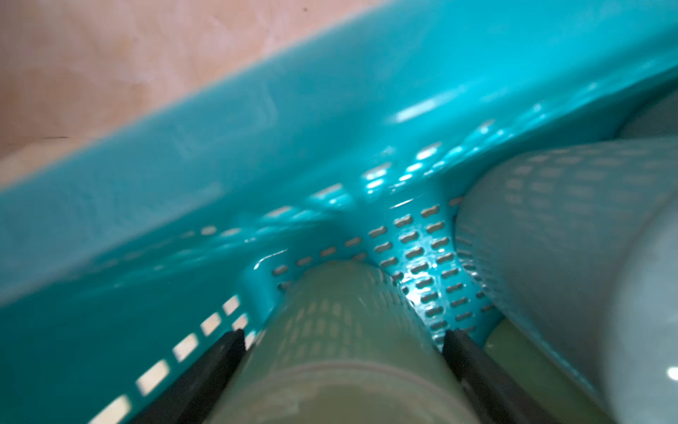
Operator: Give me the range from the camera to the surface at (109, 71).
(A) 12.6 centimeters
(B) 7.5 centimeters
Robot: (A) 12.6 centimeters
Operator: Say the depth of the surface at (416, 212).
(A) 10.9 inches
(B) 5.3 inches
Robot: (B) 5.3 inches
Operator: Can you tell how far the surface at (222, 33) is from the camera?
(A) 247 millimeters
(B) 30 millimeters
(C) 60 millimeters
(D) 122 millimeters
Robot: (D) 122 millimeters
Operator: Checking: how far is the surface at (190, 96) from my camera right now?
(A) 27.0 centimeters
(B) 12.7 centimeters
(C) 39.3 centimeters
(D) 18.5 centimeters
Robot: (B) 12.7 centimeters
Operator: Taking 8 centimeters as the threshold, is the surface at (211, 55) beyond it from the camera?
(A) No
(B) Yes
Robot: (B) Yes
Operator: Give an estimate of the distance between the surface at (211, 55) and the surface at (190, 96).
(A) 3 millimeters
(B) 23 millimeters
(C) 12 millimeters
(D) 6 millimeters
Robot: (B) 23 millimeters
